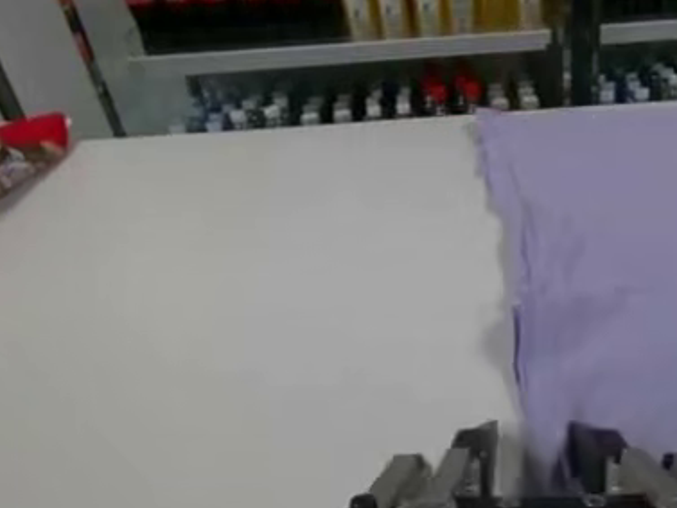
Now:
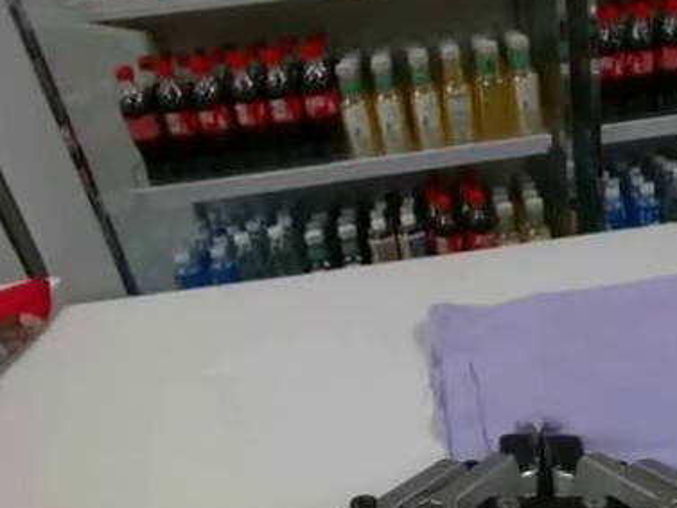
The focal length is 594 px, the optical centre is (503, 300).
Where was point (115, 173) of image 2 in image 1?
[110, 39]
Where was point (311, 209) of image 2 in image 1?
[308, 92]
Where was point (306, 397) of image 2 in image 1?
[308, 216]
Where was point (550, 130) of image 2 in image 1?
[550, 26]
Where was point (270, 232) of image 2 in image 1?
[266, 112]
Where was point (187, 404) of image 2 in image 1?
[203, 217]
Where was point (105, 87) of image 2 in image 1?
out of view
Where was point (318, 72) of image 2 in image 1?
out of view
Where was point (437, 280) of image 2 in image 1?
[428, 136]
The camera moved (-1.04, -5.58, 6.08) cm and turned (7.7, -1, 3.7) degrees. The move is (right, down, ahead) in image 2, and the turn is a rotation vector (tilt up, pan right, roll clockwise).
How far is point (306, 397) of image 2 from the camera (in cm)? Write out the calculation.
In image 1: (308, 216)
Lens distortion: small
With the camera's turn undone = (308, 216) rotated by (-7.7, 1, -3.7) degrees = (319, 309)
Shift in y = 309 − 397 = -88 px
Pixels from centre = 309 − 300 = 9 px
Depth = (focal length × move down − pixels from centre × move ahead) / shift = (594 × (-5.58) − 9 × 6.08) / (-88) = (-3314.52 − 54.72) / (-88) = -3369.24 / (-88) = 38.3 cm
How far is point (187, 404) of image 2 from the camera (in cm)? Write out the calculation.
In image 1: (203, 217)
Lens distortion: small
With the camera's turn undone = (203, 217) rotated by (-7.7, 1, -3.7) degrees = (216, 316)
Shift in y = 316 − 404 = -88 px
Pixels from centre = 316 − 300 = 16 px
Depth = (focal length × move down − pixels from centre × move ahead) / shift = (594 × (-5.58) − 16 × 6.08) / (-88) = (-3314.52 − 97.28) / (-88) = -3411.8 / (-88) = 38.8 cm
